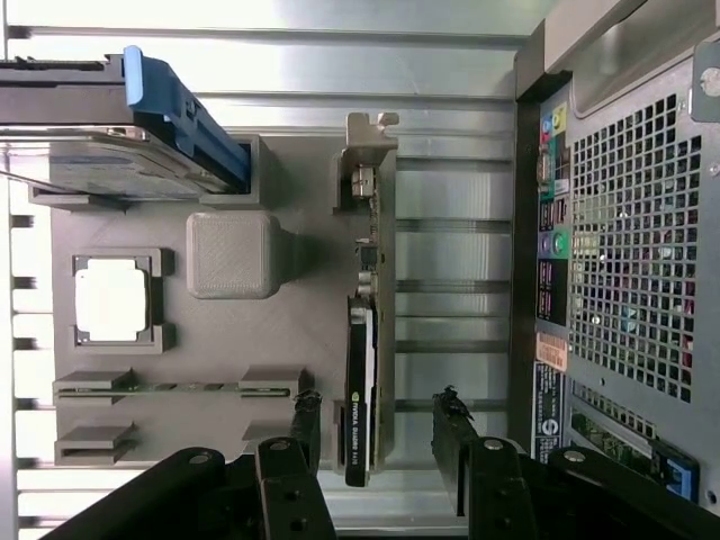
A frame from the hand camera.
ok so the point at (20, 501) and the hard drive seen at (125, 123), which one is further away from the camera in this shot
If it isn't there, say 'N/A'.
Of the point at (20, 501) and the hard drive seen at (125, 123), the camera is farther from the point at (20, 501).

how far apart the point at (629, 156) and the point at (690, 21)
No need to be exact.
Measured in 3D, the distance from the point at (629, 156) to the point at (690, 21) is 5 centimetres.

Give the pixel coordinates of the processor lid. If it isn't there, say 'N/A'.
(111, 299)

